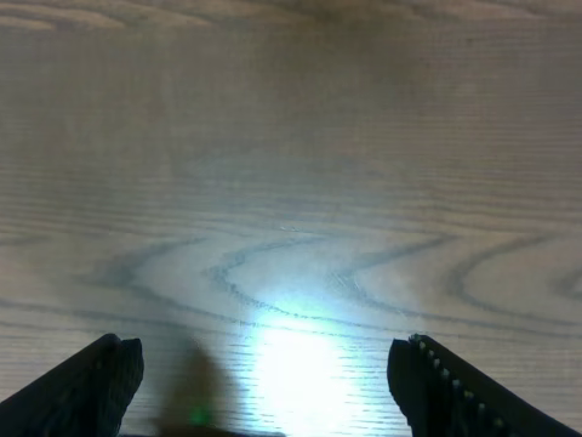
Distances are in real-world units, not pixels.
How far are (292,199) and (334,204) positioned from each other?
0.036 m

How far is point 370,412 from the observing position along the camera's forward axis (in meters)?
0.367

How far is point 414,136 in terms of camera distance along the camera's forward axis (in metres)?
0.340

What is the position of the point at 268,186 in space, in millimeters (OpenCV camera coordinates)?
(-20, -28, 342)

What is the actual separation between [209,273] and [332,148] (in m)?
0.154

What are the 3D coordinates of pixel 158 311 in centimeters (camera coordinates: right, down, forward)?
(-12.1, 8.5, 35.2)

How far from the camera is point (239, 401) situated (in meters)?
0.363

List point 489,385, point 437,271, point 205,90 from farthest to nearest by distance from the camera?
point 437,271 → point 205,90 → point 489,385

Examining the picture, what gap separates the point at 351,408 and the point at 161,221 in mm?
243

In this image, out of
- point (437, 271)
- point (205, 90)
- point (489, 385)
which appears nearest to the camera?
point (489, 385)

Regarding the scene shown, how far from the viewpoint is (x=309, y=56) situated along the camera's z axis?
0.331 m

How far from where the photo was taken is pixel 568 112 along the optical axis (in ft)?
1.120

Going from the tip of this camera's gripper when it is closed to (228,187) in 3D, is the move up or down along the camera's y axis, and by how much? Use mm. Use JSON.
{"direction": "up", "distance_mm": 61}

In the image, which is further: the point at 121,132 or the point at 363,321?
the point at 363,321

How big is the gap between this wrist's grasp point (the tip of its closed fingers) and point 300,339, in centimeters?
27.4

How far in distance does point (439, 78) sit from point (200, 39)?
0.203 meters

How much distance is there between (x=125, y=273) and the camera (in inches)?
13.68

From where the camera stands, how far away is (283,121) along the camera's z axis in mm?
336

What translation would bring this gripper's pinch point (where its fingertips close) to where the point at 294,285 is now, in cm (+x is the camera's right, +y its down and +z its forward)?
(0.9, 2.6, 25.7)

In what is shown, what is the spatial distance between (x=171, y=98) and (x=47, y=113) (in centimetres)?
11.1

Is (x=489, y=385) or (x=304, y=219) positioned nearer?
(x=489, y=385)

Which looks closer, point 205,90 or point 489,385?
point 489,385

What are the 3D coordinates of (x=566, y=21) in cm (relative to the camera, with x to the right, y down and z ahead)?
(22.5, -16.1, 33.3)

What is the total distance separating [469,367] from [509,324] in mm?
330

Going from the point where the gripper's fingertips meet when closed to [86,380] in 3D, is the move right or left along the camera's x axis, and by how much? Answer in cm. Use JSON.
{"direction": "left", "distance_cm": 3.3}

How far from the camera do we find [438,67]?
0.335 metres

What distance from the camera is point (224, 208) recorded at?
0.343m
